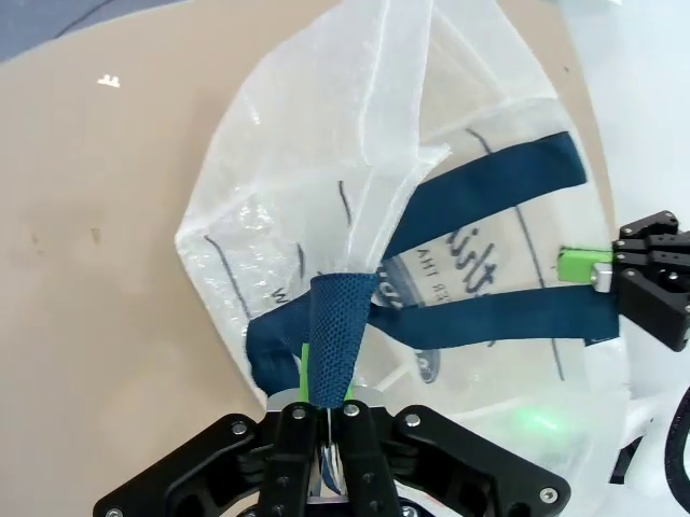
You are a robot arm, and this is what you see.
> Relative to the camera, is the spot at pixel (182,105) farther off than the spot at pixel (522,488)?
yes
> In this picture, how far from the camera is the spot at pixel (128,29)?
Its depth is about 0.277 meters.
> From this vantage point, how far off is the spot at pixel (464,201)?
Roughly 0.228 meters.
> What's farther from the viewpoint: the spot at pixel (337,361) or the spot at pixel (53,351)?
The spot at pixel (53,351) is farther.
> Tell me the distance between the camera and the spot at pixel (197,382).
Estimated at 0.323 meters.
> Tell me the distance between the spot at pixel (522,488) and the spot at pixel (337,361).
0.064 meters
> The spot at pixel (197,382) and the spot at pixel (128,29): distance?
Roughly 0.331 meters.
